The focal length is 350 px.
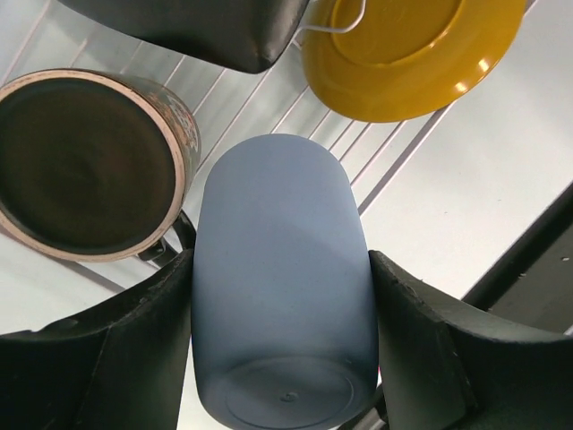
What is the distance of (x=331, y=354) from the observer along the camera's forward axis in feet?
0.312

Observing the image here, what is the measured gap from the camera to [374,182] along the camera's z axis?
34.9 centimetres

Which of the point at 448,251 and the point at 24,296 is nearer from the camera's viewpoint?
the point at 24,296

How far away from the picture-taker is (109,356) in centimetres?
7.4

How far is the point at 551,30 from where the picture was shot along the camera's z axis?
334 millimetres

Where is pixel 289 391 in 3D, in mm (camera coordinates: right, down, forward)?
(0, 52, 103)

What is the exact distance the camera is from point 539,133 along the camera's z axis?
0.365 meters

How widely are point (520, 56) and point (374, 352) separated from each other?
1.193 feet

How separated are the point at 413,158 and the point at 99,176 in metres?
0.279

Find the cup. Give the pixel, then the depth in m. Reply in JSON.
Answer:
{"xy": [273, 205], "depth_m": 0.123}

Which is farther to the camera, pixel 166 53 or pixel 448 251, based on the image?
pixel 448 251

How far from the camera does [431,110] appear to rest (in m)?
0.222

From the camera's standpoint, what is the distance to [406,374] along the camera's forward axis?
0.327 ft

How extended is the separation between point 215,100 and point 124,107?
0.132 metres

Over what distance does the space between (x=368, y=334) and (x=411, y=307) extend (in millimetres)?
17

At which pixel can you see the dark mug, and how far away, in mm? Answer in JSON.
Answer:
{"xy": [85, 169], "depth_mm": 185}

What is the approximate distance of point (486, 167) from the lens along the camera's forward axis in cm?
36.6

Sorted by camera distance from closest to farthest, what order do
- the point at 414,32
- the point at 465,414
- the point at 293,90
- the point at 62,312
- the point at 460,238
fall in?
the point at 465,414 → the point at 414,32 → the point at 293,90 → the point at 62,312 → the point at 460,238

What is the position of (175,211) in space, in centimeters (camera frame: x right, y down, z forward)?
(-6.5, -0.3, 19.7)
